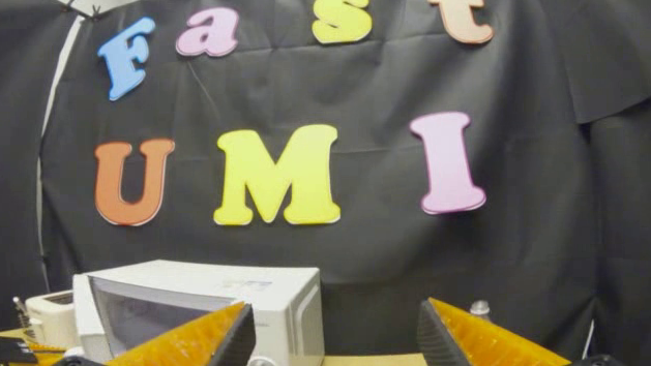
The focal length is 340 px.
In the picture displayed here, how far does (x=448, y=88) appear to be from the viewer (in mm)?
847

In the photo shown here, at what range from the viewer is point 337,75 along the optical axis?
91.0cm

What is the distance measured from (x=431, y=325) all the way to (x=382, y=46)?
950 millimetres

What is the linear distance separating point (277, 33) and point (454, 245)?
87.5 cm

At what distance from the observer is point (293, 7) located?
952 millimetres

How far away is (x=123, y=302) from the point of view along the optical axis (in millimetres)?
537

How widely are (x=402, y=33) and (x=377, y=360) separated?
1006mm

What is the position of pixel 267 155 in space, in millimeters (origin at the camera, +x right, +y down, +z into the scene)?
(-160, -86, 908)

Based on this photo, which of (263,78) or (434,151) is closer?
(434,151)

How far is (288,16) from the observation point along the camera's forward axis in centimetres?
95.1

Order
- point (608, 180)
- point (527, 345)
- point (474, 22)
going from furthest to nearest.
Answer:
point (474, 22) → point (608, 180) → point (527, 345)

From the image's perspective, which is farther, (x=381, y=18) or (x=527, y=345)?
(x=381, y=18)

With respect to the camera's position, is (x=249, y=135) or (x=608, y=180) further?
(x=249, y=135)

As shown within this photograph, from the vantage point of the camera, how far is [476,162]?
781mm

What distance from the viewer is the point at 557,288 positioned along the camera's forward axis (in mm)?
673

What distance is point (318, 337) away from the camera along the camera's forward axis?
601mm

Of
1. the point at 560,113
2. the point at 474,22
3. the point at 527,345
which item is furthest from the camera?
the point at 474,22

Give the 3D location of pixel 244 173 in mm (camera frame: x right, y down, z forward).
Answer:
(-224, -30, 903)

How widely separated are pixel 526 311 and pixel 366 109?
0.76 metres

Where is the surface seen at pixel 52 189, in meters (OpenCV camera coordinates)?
(-0.959, 0.033, 0.873)

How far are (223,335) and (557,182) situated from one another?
897 mm

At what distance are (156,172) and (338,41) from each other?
712 mm

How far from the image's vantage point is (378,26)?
2.995 ft
